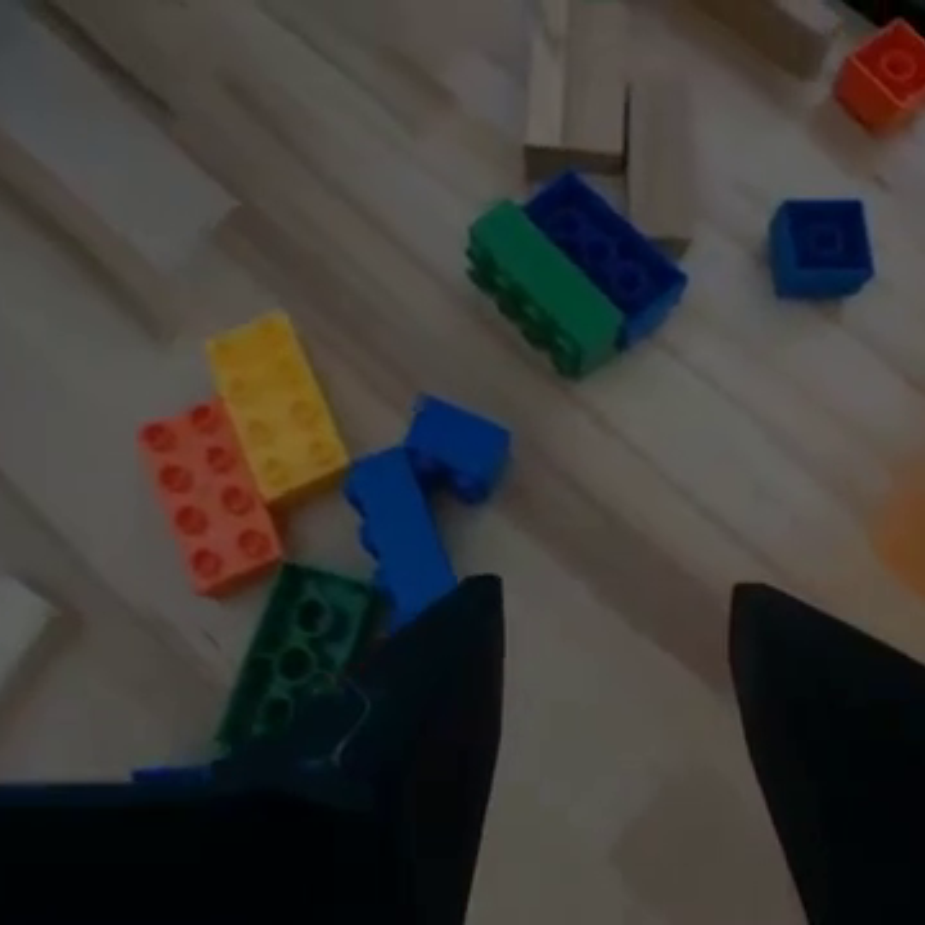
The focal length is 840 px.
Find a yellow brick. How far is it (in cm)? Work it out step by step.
Pixel: (276, 407)
Edges: (231, 427), (320, 388)
Span in the image = sqrt((320 - 231)**2 + (427 - 388)**2) = 97 px
Real span ~ 3.3 cm
Distance from the camera = focal length * real span / span in the image = 840 * 3.3 / 97 = 28.6 cm
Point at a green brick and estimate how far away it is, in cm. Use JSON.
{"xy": [546, 283], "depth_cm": 29.4}
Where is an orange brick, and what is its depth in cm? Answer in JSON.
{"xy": [201, 494], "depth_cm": 28.2}
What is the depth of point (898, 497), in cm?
31.2
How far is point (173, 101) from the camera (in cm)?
34.4
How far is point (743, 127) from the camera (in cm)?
35.3
